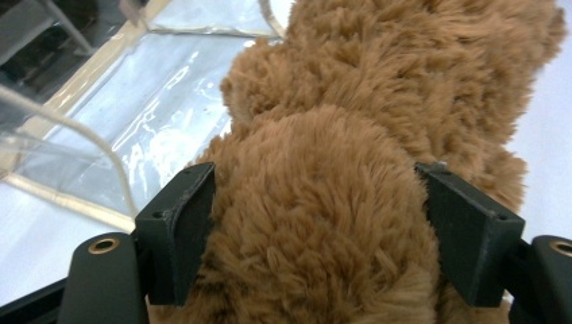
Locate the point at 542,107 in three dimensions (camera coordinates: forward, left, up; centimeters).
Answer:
(20.7, -18.4, 3.9)

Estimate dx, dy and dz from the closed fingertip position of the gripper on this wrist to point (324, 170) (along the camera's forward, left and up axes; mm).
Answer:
(-26, -1, 4)

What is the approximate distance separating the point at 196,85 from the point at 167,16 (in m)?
0.16

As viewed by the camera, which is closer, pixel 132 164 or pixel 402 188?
pixel 402 188

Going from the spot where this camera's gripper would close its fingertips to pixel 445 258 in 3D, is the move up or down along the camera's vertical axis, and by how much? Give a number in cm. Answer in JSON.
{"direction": "down", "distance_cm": 2.0}

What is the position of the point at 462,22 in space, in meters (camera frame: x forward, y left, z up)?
(0.113, -0.069, 0.054)

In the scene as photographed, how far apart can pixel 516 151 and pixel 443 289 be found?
0.16 metres

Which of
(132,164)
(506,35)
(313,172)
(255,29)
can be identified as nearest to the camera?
(313,172)

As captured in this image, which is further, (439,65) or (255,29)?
(255,29)

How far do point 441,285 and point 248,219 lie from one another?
5.7 cm

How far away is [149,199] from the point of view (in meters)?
0.24

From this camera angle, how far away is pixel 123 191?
0.25 m

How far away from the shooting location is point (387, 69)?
106 millimetres

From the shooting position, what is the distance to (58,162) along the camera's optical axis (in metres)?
0.29

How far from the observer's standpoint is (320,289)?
3.03 inches

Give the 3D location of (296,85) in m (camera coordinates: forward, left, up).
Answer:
(0.124, -0.005, 0.032)

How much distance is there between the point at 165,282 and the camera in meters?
0.07

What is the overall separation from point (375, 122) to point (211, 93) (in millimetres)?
228

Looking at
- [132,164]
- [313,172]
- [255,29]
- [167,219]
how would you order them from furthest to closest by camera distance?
[255,29] > [132,164] > [313,172] > [167,219]

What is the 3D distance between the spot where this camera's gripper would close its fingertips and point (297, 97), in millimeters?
33

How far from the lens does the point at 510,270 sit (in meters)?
0.07

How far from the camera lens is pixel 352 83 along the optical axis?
0.350 ft

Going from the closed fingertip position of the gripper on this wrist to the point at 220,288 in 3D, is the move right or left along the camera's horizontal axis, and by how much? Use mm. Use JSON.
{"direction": "left", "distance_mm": 29}

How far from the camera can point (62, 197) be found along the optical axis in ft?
0.86

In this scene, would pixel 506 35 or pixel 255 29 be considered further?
pixel 255 29

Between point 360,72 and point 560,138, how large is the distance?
176mm

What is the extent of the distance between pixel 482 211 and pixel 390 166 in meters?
0.03
